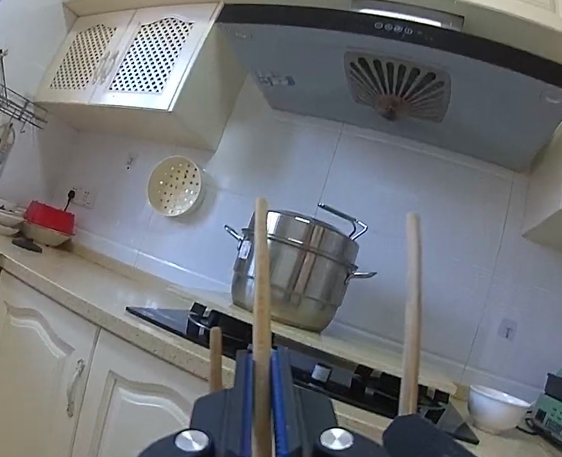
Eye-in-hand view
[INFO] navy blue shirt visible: No.
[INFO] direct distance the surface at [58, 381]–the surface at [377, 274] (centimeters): 90.3
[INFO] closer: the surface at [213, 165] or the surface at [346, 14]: surface at [346, 14]
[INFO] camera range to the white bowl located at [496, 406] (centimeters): 64.7
